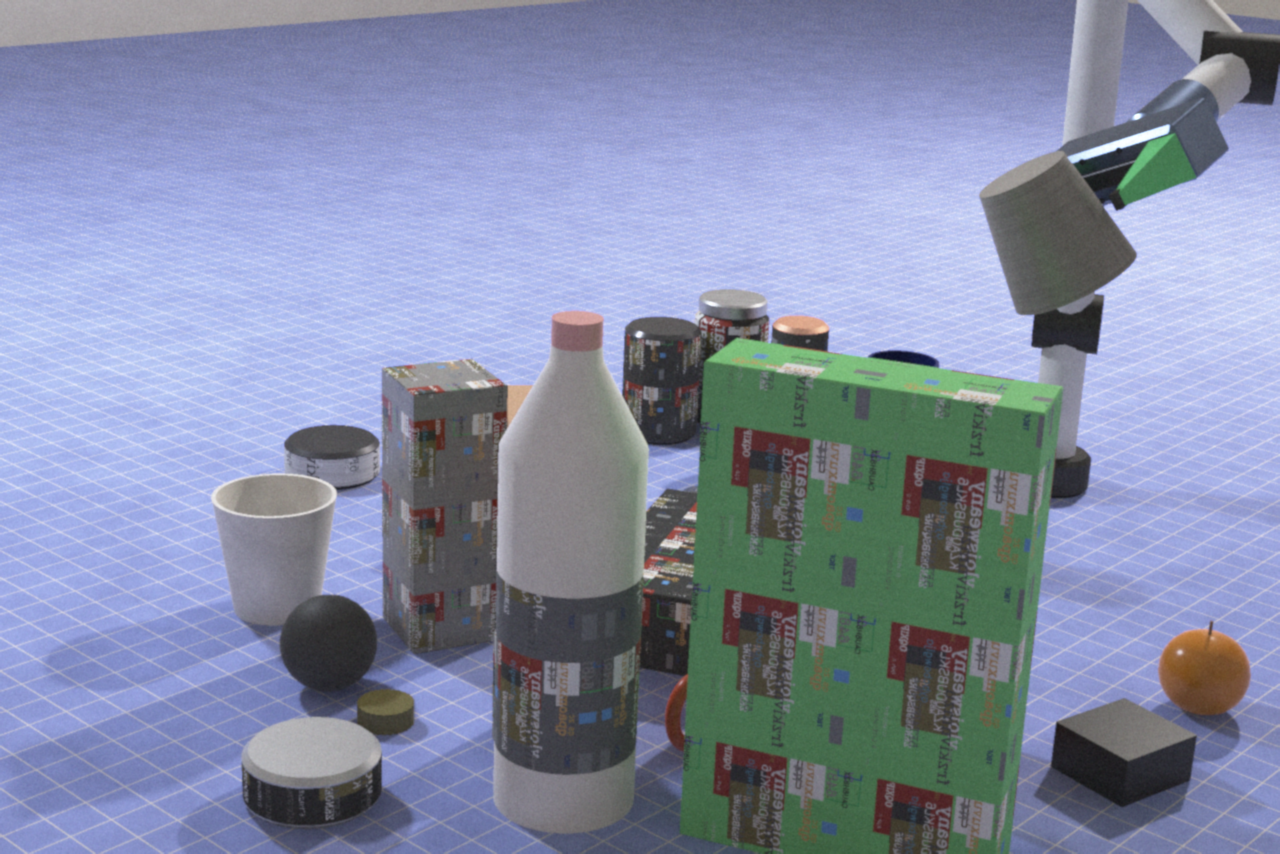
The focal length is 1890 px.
[request] What's the camera's distance to the can @ (662, 377)?
1. 4 ft
2. 2 ft
3. 9 ft
4. 6 ft
[reply] 4
[request] Does the ball @ (328, 642) lie beyond 3 ft of the camera?
1. No
2. Yes
[reply] 2
[request] Pixel (946, 719) is how far from the camera?
1. 6 ft
2. 3 ft
[reply] 2
[request] Now determine: the block @ (1123, 751) or pixel (369, 434), which is farther from the camera?
1. pixel (369, 434)
2. the block @ (1123, 751)
[reply] 1
[request] Which one's nearer, pixel (727, 798) or pixel (491, 501)?
1. pixel (491, 501)
2. pixel (727, 798)
[reply] 2
[request] Camera-to-pixel (510, 713) range?
1. 4 ft
2. 6 ft
3. 11 ft
4. 18 ft
[reply] 1
[request] Which is nearer to the camera, would you say: pixel (712, 809) or pixel (1265, 276)?
1. pixel (1265, 276)
2. pixel (712, 809)
[reply] 2
